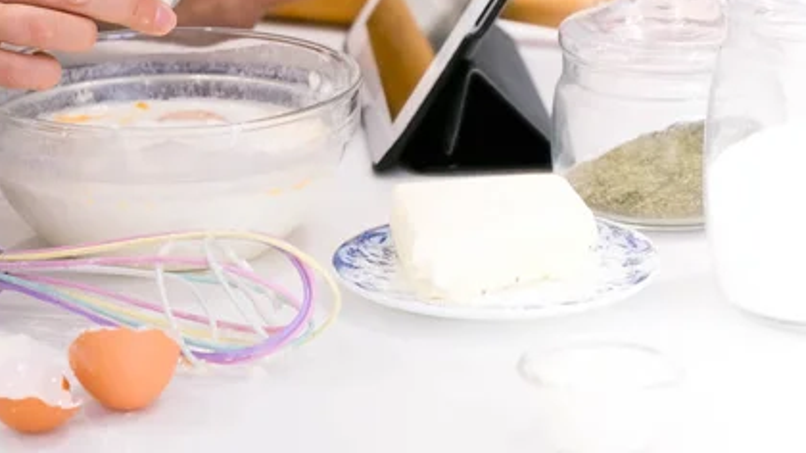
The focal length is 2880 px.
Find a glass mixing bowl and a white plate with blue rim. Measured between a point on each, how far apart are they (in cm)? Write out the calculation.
Glass mixing bowl: pixel (173, 135), depth ≈ 126.7 cm
White plate with blue rim: pixel (515, 304), depth ≈ 120.4 cm
Gap across the image ≈ 16.0 cm
Depth gap = 126.7 - 120.4 = 6.3 cm
Distance = √(gap across the image² + depth gap²) = √(16.0² + 6.3²) = 17.2 cm
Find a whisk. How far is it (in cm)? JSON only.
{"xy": [156, 267], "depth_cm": 121.2}
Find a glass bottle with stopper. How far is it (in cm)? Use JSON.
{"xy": [641, 81], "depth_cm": 132.5}
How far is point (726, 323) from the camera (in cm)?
122.7
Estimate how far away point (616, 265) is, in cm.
124.3
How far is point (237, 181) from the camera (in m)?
1.276
